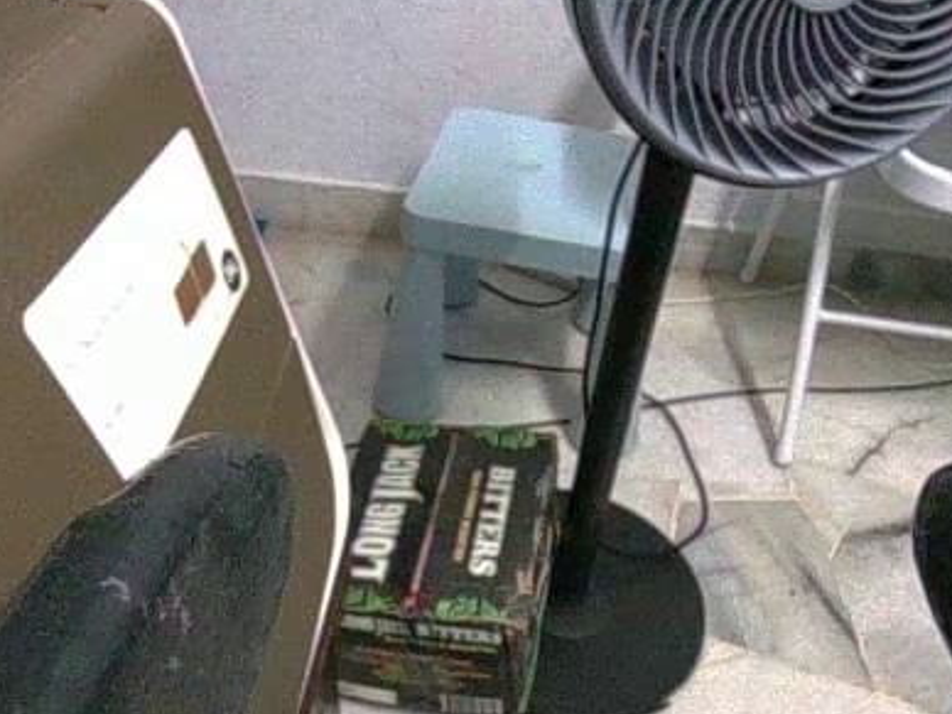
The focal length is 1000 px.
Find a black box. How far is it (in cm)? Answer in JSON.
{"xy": [452, 501], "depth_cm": 90.2}
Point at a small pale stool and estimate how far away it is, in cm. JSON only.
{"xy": [514, 187], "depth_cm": 109.2}
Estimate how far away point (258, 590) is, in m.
0.094
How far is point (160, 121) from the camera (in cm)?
26.2
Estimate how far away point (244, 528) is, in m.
0.087
